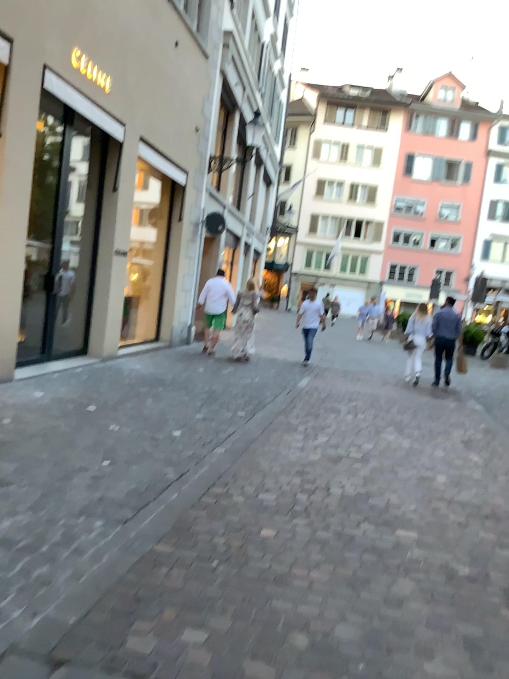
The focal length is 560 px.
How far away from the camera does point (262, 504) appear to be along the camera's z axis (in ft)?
12.1

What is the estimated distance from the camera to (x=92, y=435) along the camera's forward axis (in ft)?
14.3

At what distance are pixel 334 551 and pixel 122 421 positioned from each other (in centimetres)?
228

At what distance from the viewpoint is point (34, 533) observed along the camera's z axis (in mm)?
2938

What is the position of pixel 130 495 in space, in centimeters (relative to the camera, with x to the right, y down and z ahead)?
(-77, 102, 353)

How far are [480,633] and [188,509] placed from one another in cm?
173

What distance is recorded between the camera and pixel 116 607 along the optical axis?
2359 mm

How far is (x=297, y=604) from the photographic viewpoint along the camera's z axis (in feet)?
8.25

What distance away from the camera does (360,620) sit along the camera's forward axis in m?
2.45

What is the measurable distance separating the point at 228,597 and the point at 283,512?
113cm

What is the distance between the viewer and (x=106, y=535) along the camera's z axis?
2.99 metres

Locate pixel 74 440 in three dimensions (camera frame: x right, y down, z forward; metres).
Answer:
(-1.33, 0.80, 4.19)

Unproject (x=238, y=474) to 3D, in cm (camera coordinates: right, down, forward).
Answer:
(-11, 104, 410)

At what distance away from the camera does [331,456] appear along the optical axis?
470 centimetres

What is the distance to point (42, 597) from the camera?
239 centimetres
